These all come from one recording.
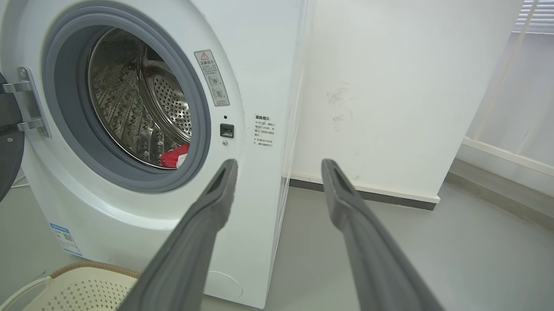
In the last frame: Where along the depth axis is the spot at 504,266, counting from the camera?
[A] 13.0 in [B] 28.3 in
[B] 28.3 in
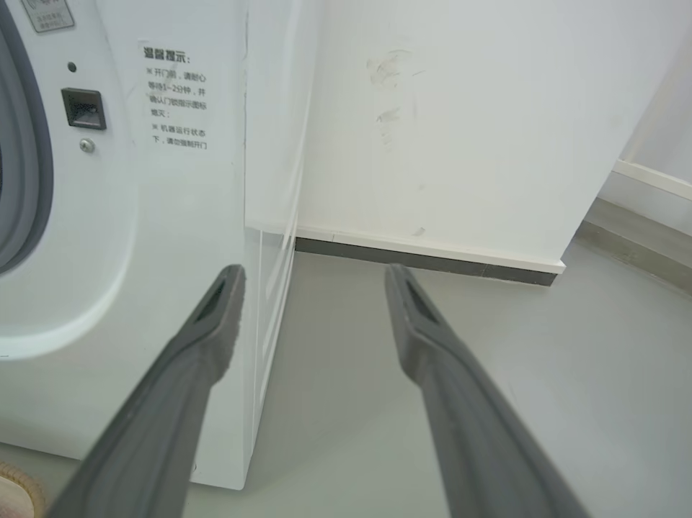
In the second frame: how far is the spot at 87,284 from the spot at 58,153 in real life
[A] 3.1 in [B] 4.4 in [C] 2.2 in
[B] 4.4 in
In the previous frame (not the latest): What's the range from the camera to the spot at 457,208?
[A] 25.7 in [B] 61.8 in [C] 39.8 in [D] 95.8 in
[C] 39.8 in
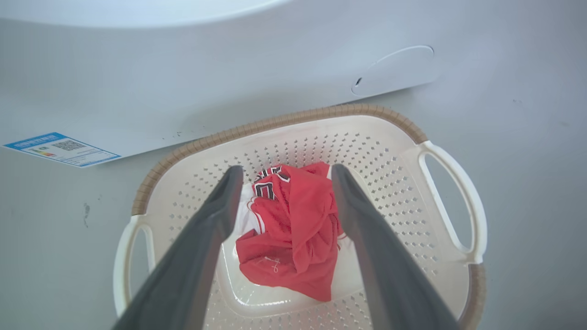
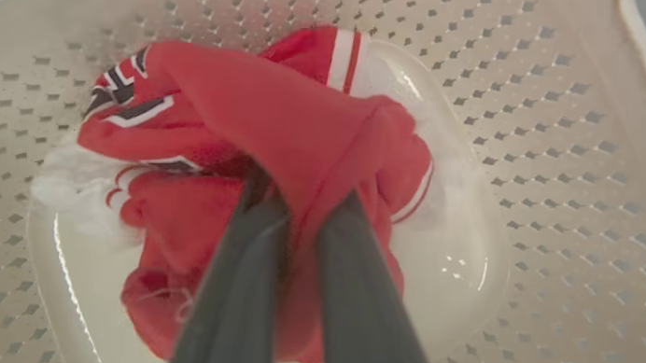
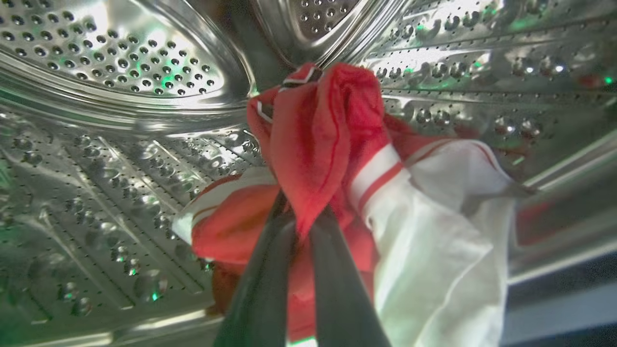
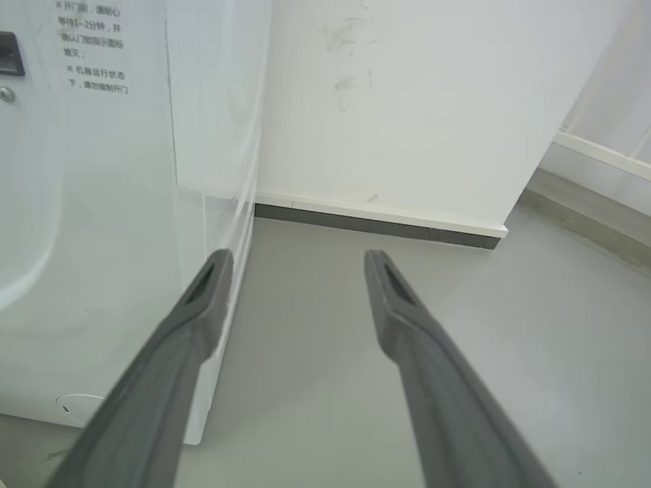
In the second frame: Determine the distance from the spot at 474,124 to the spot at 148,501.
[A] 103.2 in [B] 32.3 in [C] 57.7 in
[B] 32.3 in
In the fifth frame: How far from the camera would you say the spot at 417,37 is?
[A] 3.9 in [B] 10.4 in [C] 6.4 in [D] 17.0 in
[B] 10.4 in
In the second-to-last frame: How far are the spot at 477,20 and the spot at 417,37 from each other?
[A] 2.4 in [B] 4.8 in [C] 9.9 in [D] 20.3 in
[A] 2.4 in
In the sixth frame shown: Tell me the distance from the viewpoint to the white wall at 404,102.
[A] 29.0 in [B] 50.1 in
[A] 29.0 in
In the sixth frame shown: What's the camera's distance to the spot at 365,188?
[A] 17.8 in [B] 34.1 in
[B] 34.1 in
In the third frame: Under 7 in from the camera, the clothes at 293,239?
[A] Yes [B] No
[B] No
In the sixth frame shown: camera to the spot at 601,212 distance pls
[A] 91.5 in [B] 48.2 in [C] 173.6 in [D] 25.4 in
[B] 48.2 in
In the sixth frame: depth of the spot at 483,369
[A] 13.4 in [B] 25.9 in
[B] 25.9 in
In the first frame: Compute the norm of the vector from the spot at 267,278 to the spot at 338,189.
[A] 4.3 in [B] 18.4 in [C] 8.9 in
[B] 18.4 in
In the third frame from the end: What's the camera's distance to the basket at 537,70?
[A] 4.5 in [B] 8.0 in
[B] 8.0 in
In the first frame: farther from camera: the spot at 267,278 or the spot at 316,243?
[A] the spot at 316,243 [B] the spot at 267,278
[A] the spot at 316,243
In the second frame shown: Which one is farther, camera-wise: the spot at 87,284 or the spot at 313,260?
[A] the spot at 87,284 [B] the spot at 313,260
[B] the spot at 313,260
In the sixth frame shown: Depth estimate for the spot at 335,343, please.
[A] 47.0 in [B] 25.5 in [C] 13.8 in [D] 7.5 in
[B] 25.5 in
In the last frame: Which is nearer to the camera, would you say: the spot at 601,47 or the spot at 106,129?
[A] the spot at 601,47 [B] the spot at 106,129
[B] the spot at 106,129
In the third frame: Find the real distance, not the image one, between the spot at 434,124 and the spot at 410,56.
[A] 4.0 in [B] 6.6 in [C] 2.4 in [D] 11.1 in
[B] 6.6 in
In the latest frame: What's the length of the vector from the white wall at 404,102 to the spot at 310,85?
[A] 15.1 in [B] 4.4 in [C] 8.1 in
[C] 8.1 in
